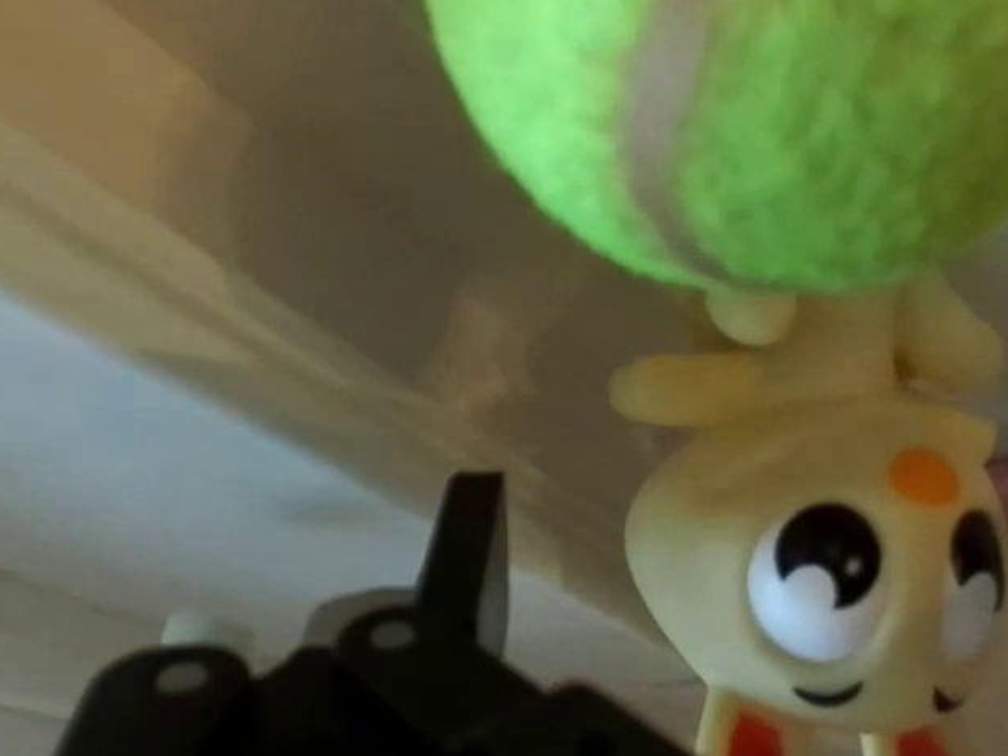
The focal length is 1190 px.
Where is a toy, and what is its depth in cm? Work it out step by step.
Position in the image: (818, 541)
Edges: (627, 551), (1003, 516)
Size in pixels = sqrt((1003 - 627)^2 + (551 - 516)^2) = 378 px
Actual size ≈ 5.5 cm
Distance = focal length * actual size / size in pixels = 1190 * 5.5 / 378 = 17.3 cm
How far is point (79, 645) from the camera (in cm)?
21.3
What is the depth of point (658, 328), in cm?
26.0
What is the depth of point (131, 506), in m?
0.17
